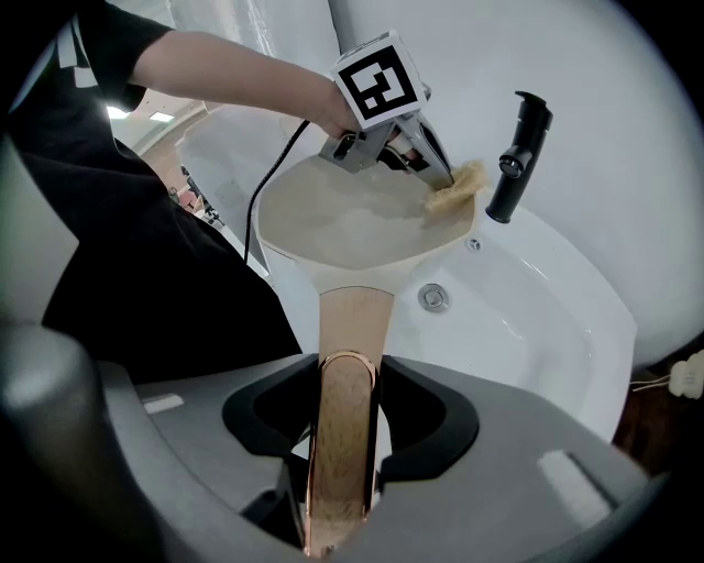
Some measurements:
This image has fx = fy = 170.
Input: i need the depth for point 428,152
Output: Approximately 15.1 centimetres.
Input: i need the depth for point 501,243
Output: Approximately 20.2 centimetres.
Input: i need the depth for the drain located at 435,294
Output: Approximately 27.2 centimetres.
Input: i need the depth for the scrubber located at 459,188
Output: Approximately 17.2 centimetres.
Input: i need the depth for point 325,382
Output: Approximately 8.2 centimetres.
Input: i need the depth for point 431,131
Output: Approximately 16.5 centimetres.
